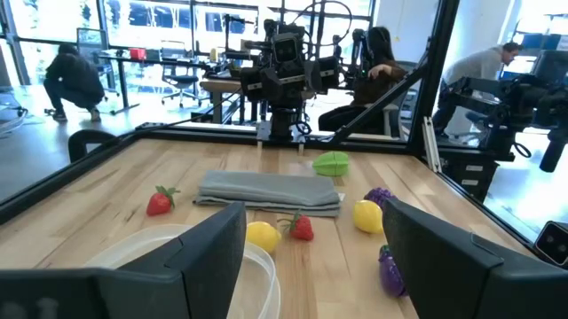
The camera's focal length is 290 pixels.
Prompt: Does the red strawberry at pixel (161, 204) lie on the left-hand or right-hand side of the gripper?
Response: left

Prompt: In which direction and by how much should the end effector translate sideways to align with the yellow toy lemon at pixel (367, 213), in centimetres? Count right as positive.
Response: 10.5

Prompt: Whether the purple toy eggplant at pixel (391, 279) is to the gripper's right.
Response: yes

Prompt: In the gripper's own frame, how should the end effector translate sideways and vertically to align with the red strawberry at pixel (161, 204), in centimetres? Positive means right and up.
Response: (-19.5, -14.5)

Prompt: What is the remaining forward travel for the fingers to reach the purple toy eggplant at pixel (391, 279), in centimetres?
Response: 14.9

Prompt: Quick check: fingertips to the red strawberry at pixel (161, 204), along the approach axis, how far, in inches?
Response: 10.8

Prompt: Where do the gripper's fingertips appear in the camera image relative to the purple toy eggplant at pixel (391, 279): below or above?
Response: above

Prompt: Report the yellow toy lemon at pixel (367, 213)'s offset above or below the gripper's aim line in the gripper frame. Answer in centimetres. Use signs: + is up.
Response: -15.4

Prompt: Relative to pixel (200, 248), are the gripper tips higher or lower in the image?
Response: higher

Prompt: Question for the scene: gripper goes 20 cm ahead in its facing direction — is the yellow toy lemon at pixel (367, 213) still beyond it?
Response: yes

